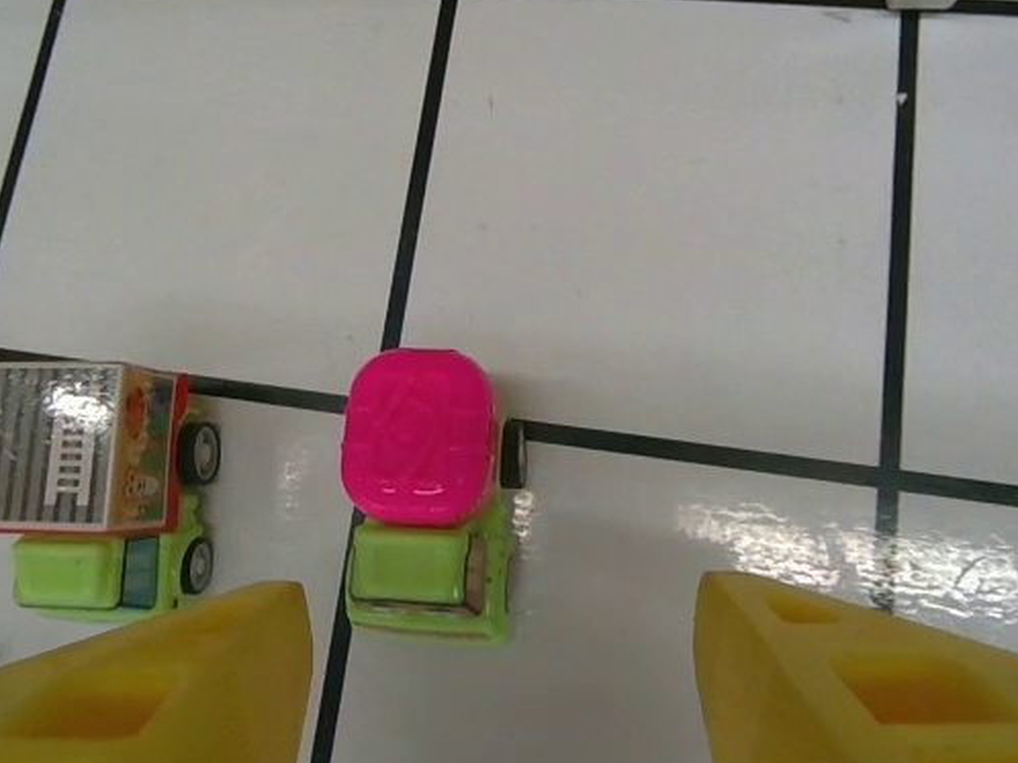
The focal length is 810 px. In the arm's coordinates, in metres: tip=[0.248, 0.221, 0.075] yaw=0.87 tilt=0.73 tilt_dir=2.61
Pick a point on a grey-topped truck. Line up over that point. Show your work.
Grey-topped truck: pixel (90, 483)
Spot straight below the gripper: (548, 587)
Offset right in the image ≈ -0.074 m
Offset up in the image ≈ 0.019 m
Image right, in the arm's axes = (cos(yaw), sin(yaw)) = (cos(0.87), sin(0.87)) = (0.645, 0.764)
Image up, in the arm's axes = (-sin(yaw), cos(yaw)) = (-0.764, 0.645)
Move = offset right × image right + offset up × image up = -0.074 × (0.645, 0.764) + 0.019 × (-0.764, 0.645) = (-0.062, -0.044) m
Goal = tip + move = (0.248, 0.221) + (-0.062, -0.044) = (0.186, 0.177) m
Length of the move = √((-0.062)² + (-0.044)²) = 0.076 m
Already lined up (within 0.02 m)? 0.076 ≥ 0.02, so no
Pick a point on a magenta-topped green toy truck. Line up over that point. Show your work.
Magenta-topped green toy truck: pixel (422, 489)
Spot straight below the gripper: (548, 587)
Offset right in the image ≈ -0.017 m
Offset up in the image ≈ 0.017 m
Image right, in the arm's axes = (cos(yaw), sin(yaw)) = (cos(0.87), sin(0.87)) = (0.645, 0.764)
Image up, in the arm's axes = (-sin(yaw), cos(yaw)) = (-0.764, 0.645)
Move = offset right × image right + offset up × image up = -0.017 × (0.645, 0.764) + 0.017 × (-0.764, 0.645) = (-0.024, -0.002) m
Goal = tip + move = (0.248, 0.221) + (-0.024, -0.002) = (0.224, 0.219) m
Length of the move = √((-0.024)² + (-0.002)²) = 0.024 m
Already lined up (within 0.02 m)? 0.024 ≥ 0.02, so no
